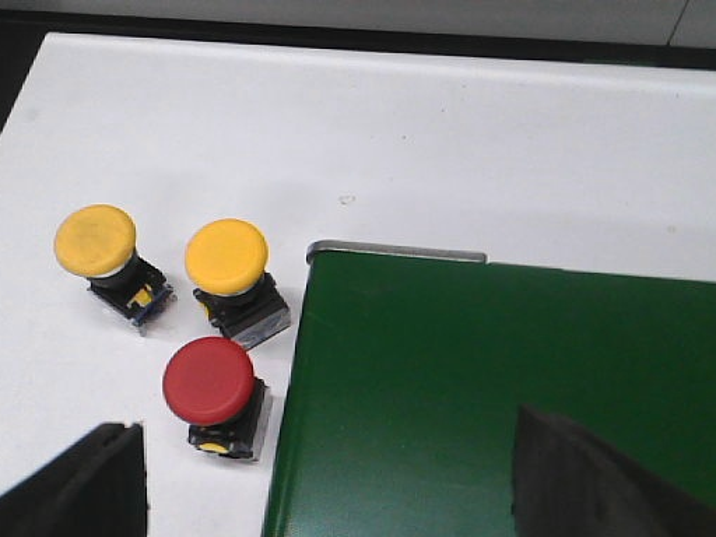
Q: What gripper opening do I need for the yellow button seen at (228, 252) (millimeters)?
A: 37 millimeters
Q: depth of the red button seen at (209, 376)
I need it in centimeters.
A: 28.4 centimeters
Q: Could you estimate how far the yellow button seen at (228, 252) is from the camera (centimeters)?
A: 30.9 centimeters
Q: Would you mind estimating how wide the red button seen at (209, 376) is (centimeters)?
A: 3.7 centimeters
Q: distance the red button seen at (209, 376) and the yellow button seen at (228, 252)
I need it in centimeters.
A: 5.9 centimeters
